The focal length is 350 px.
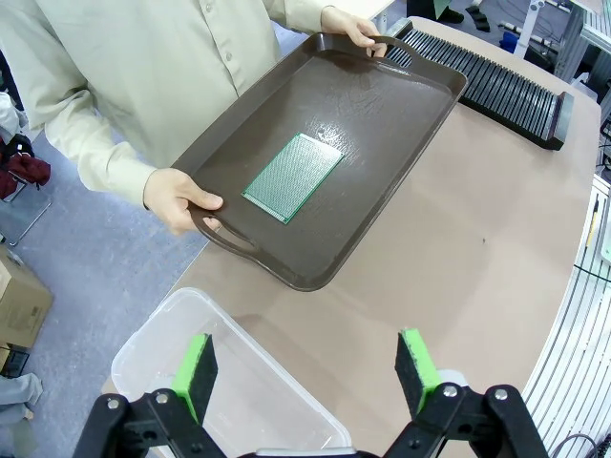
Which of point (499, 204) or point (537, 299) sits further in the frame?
point (499, 204)

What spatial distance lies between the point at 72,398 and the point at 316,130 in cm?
172.5

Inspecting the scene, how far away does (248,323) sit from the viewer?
0.532 meters

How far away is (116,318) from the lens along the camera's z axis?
145.1cm

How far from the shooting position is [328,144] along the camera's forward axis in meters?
0.500

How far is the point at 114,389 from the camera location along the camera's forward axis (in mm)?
502

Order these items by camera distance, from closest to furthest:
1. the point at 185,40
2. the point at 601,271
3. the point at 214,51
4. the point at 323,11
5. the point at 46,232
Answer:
the point at 185,40
the point at 214,51
the point at 323,11
the point at 601,271
the point at 46,232

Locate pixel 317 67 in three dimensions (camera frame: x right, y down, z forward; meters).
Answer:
(0.022, -0.302, 0.575)

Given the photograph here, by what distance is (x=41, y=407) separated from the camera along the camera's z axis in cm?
128.6

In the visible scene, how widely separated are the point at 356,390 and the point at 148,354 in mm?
320

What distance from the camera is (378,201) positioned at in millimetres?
445

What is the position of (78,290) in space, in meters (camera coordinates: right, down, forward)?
(-1.197, 0.298, 1.540)

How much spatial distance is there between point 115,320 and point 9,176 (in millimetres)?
1242

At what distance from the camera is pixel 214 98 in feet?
1.753

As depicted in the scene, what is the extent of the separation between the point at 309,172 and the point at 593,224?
2.347 ft

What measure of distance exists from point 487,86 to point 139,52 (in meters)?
0.689

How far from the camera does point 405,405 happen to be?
1.488 ft

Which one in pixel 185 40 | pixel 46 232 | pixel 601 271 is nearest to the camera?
pixel 185 40

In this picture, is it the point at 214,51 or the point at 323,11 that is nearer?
the point at 214,51

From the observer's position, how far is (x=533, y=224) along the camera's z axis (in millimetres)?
534

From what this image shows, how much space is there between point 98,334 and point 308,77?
5.024 ft

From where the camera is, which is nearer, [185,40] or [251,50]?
[185,40]

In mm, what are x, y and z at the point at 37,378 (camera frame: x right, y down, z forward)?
(-1424, 768, 1324)
